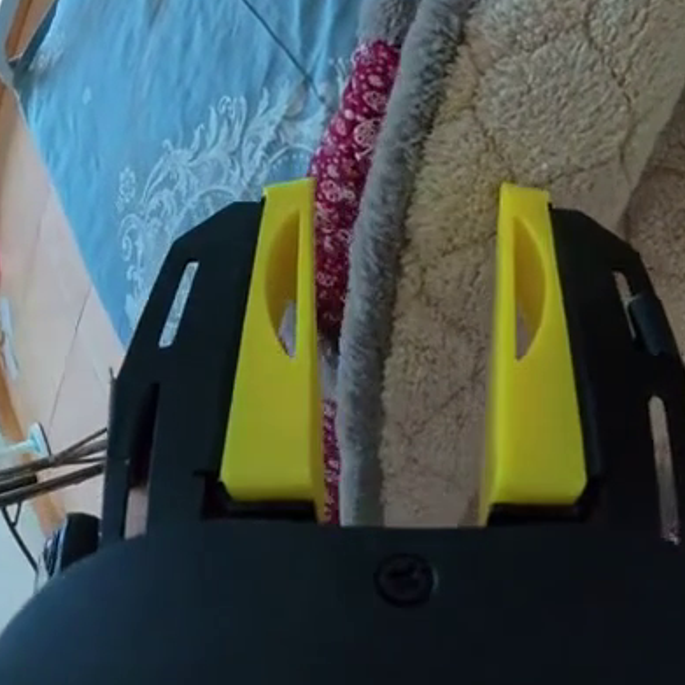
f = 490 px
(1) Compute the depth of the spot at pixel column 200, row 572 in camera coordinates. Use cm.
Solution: 5.6
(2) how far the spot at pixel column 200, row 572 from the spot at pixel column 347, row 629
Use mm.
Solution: 18
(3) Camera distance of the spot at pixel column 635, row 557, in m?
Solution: 0.051
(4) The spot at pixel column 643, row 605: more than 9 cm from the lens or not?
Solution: no
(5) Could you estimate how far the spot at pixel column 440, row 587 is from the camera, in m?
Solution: 0.052
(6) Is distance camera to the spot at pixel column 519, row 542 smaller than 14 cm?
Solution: yes
